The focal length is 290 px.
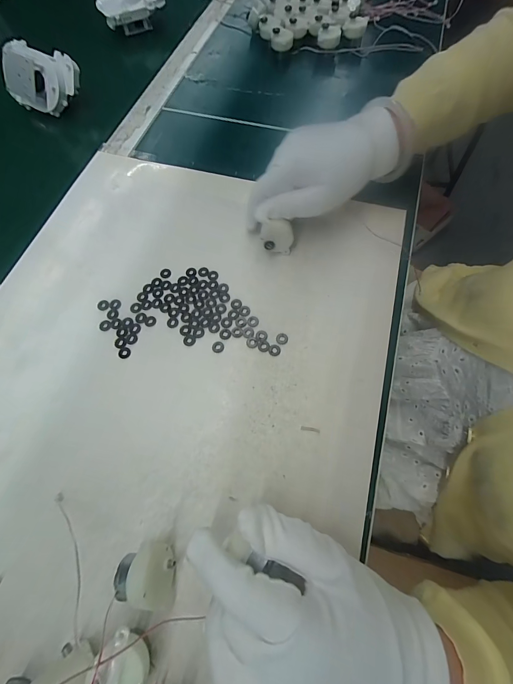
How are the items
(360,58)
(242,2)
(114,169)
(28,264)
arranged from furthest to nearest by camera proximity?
(242,2), (360,58), (114,169), (28,264)

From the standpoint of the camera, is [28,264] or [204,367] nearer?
[204,367]

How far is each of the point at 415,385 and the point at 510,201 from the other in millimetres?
1123

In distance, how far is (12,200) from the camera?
77.0 centimetres

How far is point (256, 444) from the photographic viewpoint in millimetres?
240

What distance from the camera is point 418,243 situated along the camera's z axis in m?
1.07

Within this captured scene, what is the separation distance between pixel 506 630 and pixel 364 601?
15.8 cm

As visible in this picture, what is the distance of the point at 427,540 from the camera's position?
37.0cm

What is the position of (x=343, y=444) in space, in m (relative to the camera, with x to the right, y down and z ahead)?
(0.069, 0.078, 0.232)

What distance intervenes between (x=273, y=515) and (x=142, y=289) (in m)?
0.23

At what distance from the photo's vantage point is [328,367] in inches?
9.90

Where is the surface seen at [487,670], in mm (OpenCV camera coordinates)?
(138, 194, 187)

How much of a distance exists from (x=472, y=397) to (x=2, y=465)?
393mm

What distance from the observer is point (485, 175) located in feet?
3.10

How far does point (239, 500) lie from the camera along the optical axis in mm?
229

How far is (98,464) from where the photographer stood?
0.795ft

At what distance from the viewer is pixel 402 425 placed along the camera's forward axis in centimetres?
34.9

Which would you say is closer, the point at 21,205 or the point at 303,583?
the point at 303,583

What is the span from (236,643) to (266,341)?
7.45 inches

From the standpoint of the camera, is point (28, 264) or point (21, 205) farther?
point (21, 205)

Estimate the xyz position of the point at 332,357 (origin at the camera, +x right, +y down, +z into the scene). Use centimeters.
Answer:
(6.7, 1.1, 25.3)

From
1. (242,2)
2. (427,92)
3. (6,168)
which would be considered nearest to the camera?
(427,92)

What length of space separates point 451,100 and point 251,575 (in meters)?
0.38
